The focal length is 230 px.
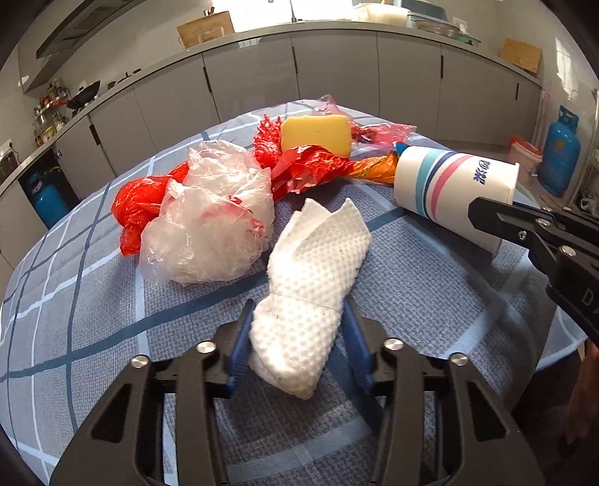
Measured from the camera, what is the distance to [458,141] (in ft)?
3.814

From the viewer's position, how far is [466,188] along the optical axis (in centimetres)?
10.4

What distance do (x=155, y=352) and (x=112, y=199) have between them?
295 millimetres

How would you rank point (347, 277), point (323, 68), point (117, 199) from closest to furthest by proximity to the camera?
1. point (347, 277)
2. point (117, 199)
3. point (323, 68)

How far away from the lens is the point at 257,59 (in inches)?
32.07

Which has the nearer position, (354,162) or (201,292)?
(201,292)

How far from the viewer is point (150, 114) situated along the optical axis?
3.016 feet

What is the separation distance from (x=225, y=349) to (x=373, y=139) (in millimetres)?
252

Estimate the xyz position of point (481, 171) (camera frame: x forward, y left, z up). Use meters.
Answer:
(0.097, -0.106, 0.043)

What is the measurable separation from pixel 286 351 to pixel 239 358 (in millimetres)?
21

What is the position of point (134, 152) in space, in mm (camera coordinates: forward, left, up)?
(1056, 975, 557)

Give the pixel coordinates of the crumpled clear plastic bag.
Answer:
(210,232)

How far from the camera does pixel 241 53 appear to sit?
781 mm

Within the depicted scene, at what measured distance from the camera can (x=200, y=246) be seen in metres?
0.110

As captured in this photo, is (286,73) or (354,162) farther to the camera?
(286,73)

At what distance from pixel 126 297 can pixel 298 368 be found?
15.0cm

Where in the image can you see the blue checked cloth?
[94, 299]

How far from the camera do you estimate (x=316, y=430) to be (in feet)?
0.261

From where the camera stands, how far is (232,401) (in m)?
0.094
